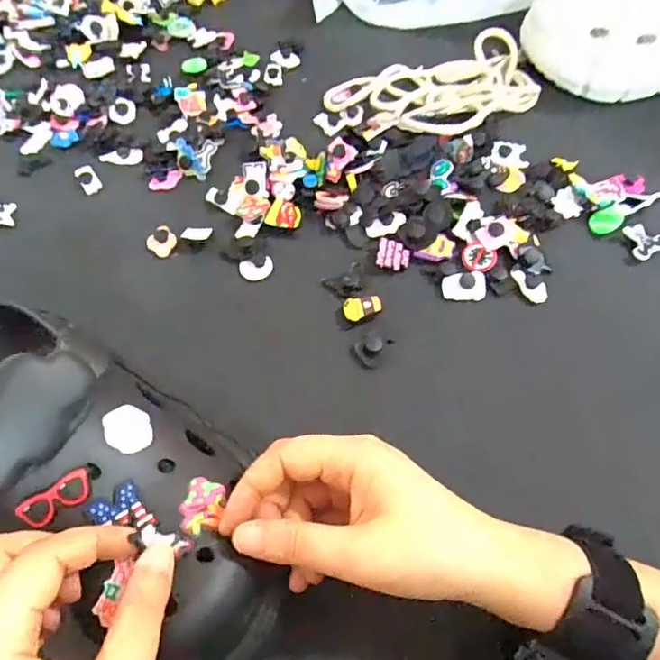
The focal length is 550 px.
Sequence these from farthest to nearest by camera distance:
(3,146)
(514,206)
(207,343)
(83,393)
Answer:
(3,146) > (514,206) > (207,343) > (83,393)

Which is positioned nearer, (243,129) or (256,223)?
(256,223)

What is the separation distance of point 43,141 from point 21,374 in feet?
1.104

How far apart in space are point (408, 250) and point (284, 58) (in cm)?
26.4

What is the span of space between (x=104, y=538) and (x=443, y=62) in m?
0.497

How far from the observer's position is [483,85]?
495 mm

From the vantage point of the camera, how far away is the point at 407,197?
0.422 metres

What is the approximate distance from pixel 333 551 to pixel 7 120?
48.1 centimetres

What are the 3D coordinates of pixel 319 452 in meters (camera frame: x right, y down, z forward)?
(-0.005, 0.057, 0.254)

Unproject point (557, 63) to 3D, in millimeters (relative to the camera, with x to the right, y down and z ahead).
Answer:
(202, -236, 484)

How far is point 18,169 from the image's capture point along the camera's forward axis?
1.537 feet

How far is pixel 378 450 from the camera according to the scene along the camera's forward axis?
0.830 feet

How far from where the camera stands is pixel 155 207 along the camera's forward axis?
1.456 feet

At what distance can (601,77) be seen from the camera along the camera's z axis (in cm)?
47.2

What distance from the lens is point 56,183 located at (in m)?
0.461

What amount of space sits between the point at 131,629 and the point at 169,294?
0.250 m

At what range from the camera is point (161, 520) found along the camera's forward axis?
254 mm

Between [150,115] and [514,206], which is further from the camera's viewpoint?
[150,115]

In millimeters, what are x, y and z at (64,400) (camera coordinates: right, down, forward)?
(-118, 31, 242)

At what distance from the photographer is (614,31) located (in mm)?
449

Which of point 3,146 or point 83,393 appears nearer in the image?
point 83,393

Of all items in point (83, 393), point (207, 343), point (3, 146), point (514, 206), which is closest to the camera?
point (83, 393)

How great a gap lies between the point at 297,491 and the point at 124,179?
1.059 ft
